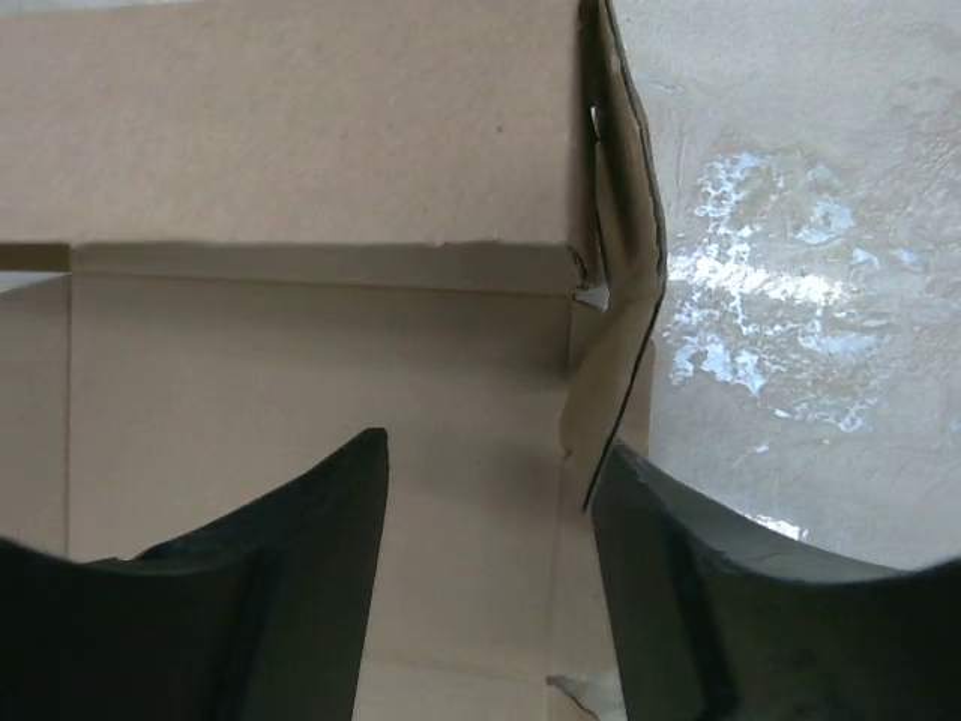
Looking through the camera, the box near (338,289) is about 20.8 centimeters away.
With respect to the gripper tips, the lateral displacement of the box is 5.3 centimeters to the left.
